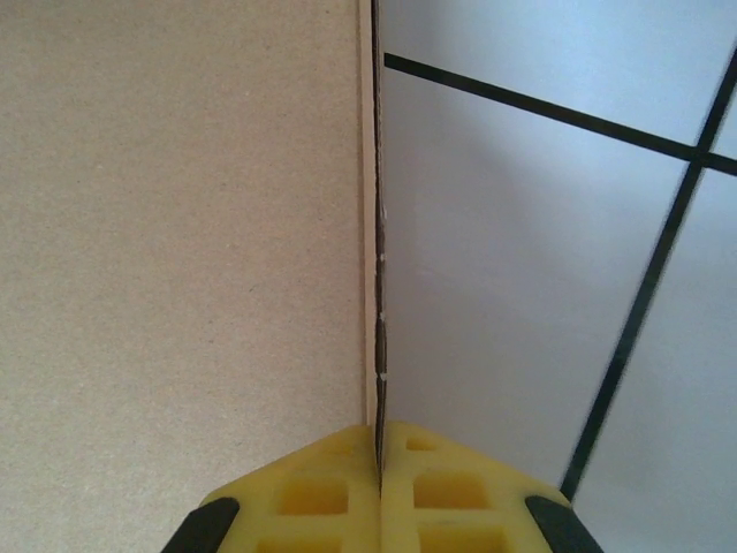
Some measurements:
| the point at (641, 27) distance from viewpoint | 0.114 m. |
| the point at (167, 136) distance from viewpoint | 0.133 m. |
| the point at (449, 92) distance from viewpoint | 0.121 m. |
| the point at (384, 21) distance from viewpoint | 0.126 m. |
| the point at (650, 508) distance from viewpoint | 0.101 m. |
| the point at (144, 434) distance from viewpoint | 0.123 m. |
